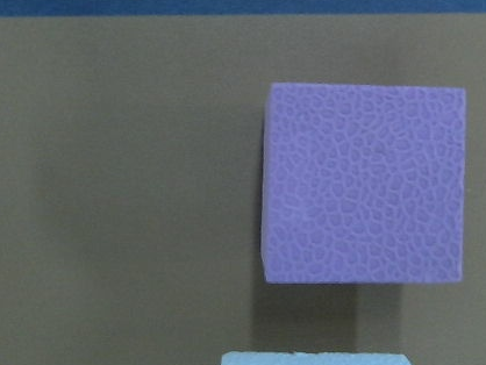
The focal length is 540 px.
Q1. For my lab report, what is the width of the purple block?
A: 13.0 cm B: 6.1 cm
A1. B

